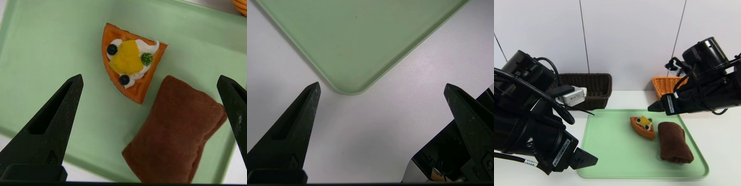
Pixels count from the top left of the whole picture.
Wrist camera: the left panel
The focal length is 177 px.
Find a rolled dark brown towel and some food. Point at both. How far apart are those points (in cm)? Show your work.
Rolled dark brown towel: at (176, 134), depth: about 18.6 cm
Food: at (133, 68), depth: about 20.5 cm
Offset in the image plane: about 8.4 cm
Depth offset = 20.5 - 18.6 = 1.9 cm
Total distance = sqrt(offset in the image plane^2 + depth offset^2) = sqrt(8.4^2 + 1.9^2) = 8.6 cm
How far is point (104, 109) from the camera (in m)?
0.262
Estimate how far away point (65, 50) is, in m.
0.272
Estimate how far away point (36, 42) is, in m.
0.279
